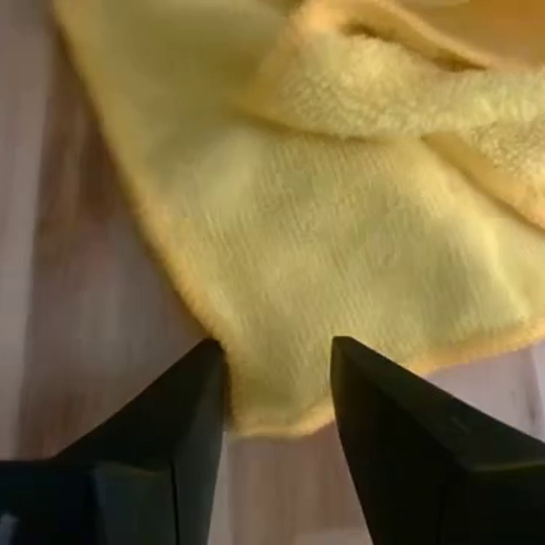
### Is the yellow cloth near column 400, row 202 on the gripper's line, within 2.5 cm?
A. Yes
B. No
B.

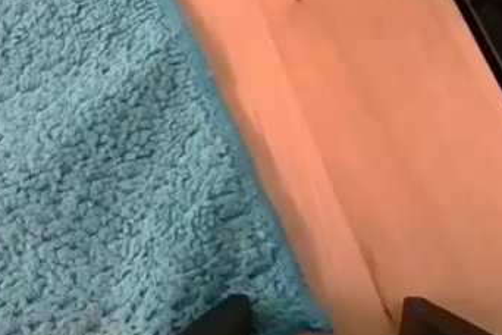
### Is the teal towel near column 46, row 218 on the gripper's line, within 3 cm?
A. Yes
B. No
B.

